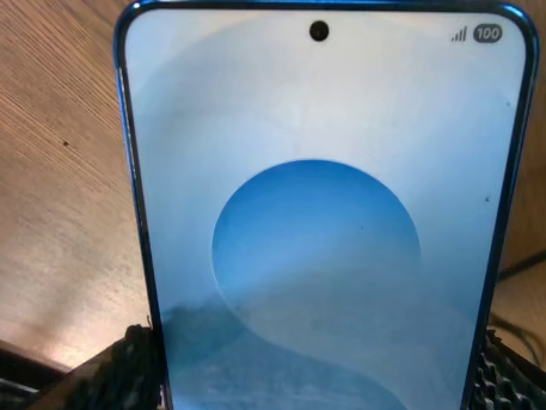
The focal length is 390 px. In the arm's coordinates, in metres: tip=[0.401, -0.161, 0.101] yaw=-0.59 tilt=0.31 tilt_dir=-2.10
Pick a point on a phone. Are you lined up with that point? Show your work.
Phone: pixel (324, 115)
Where the gripper would land: (319, 353)
Offset right in the picture ≈ 0.000 m
Offset up in the picture ≈ 0.053 m
Picture right, in the arm's axes = (cos(yaw), sin(yaw)) = (cos(-0.59), sin(-0.59)) = (0.831, -0.556)
Picture up, in the arm's axes = (-sin(yaw), cos(yaw)) = (0.556, 0.831)
Move = offset right * picture right + offset up * picture up = 0.000 * (0.831, -0.556) + 0.053 * (0.556, 0.831) = (0.029, 0.044) m
New position = tip + move = (0.401, -0.161) + (0.029, 0.044) = (0.430, -0.117) m
Distance to move = sqrt(0.029^2 + 0.044^2) = 0.053 m
Lined up (within 0.02 m)? 0.053 >= 0.02, so no
